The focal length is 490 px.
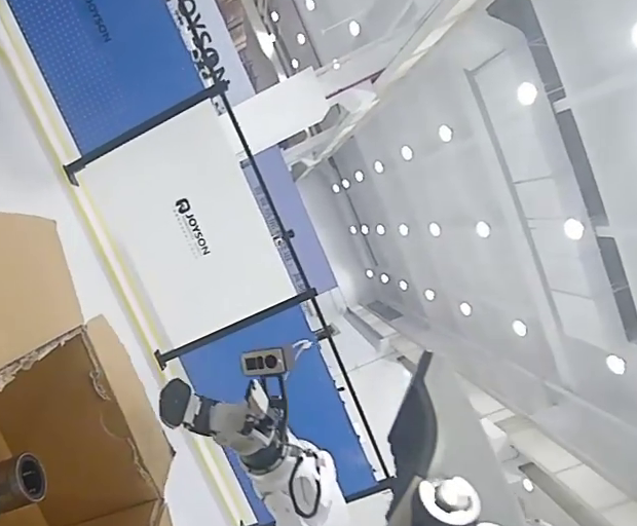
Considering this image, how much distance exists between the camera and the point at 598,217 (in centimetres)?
577.0

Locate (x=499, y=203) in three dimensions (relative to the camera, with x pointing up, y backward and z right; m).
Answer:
(0.670, -6.705, 2.103)

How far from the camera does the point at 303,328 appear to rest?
3253mm

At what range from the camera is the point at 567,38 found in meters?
5.314

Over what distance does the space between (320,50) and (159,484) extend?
810.1 centimetres

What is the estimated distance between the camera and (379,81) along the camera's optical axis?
6882 millimetres

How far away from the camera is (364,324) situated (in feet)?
25.146

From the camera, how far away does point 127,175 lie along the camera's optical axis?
2996mm

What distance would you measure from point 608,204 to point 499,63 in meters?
1.814

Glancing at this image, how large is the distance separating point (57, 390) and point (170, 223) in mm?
2660

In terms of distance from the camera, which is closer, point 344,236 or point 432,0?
point 432,0

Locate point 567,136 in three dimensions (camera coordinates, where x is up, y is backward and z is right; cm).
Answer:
(121.4, -571.9, 239.1)

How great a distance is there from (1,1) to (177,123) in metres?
1.372

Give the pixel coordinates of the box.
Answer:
(69,392)

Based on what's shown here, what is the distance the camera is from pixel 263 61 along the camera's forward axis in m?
7.494

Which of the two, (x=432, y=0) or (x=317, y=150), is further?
(x=317, y=150)

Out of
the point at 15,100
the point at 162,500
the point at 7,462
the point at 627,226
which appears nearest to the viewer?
the point at 7,462

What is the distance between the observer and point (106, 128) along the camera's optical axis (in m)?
2.974
